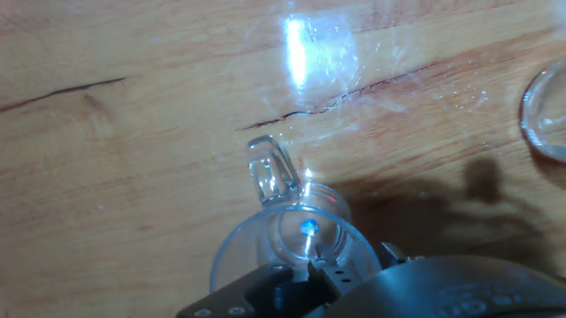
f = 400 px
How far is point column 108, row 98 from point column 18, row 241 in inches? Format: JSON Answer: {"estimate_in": 6.2}
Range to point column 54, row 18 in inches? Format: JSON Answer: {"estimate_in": 13.4}
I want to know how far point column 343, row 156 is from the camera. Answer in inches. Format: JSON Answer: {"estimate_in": 13.8}
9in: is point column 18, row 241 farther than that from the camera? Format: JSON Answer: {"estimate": true}
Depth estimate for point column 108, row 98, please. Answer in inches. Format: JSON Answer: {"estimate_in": 13.7}
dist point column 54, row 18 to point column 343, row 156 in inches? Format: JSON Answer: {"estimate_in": 10.8}
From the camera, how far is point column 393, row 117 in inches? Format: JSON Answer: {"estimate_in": 13.6}
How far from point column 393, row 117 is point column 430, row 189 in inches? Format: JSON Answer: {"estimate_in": 2.9}
